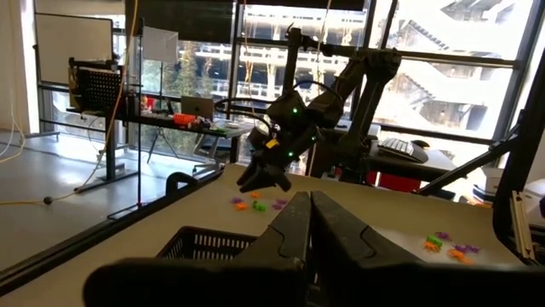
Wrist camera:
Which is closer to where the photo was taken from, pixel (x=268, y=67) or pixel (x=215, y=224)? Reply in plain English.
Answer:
Pixel (x=215, y=224) is closer.
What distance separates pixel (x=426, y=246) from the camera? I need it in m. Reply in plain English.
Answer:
Roughly 0.55 metres.
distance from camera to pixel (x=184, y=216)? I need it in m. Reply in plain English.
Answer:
I'd estimate 0.54 metres.
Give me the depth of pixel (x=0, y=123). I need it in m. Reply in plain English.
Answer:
About 3.31 metres.
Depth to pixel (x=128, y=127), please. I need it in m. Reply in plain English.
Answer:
The camera is 3.20 metres from pixel (x=128, y=127).
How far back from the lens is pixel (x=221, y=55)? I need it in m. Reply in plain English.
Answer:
Its depth is about 3.14 metres.
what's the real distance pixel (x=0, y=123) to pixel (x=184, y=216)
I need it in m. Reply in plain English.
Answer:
Around 4.22 metres, point to point.
